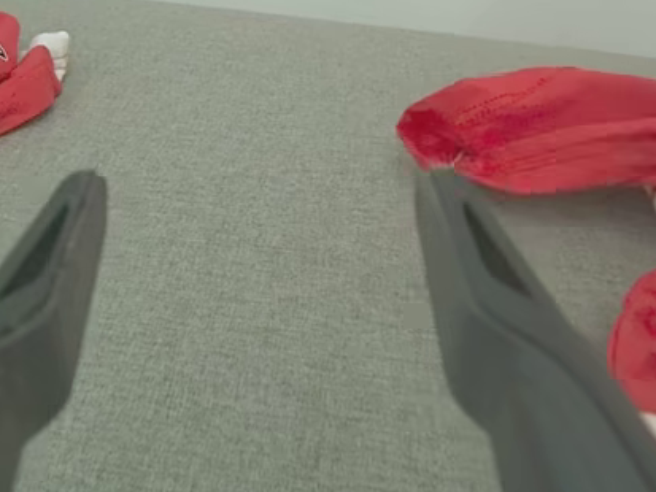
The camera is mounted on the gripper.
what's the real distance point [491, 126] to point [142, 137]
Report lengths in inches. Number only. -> 5.9
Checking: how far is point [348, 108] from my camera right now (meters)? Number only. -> 0.367
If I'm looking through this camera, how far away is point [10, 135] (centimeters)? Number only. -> 32.8
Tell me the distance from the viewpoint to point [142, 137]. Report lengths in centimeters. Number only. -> 33.5
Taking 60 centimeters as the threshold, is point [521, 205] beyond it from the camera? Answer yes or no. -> no
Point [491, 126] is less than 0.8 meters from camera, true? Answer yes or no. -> yes
